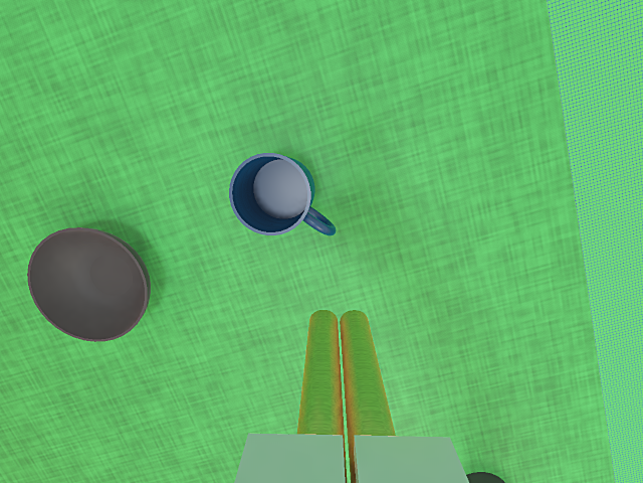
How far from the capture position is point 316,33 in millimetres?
344

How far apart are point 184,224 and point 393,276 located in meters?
0.266

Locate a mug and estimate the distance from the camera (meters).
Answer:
(275, 195), 0.378 meters

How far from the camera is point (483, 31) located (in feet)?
1.115

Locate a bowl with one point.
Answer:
[88, 284]

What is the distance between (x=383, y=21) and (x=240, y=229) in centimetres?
27.9

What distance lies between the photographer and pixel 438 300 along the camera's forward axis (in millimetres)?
406

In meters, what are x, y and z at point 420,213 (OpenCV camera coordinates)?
(0.118, -0.033, 0.383)

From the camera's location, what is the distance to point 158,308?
0.418 meters

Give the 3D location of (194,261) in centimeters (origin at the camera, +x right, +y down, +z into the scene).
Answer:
(-16.0, 2.5, 40.3)

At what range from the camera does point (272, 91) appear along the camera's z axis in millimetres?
357

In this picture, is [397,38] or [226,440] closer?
[397,38]

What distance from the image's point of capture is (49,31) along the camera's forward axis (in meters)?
0.349

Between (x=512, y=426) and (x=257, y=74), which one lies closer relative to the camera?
(x=257, y=74)

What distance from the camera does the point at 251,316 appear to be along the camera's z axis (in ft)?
1.369

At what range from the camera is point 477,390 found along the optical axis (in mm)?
433

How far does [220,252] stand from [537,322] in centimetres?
41.1

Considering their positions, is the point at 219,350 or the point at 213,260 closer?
the point at 213,260

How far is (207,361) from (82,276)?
0.191 meters
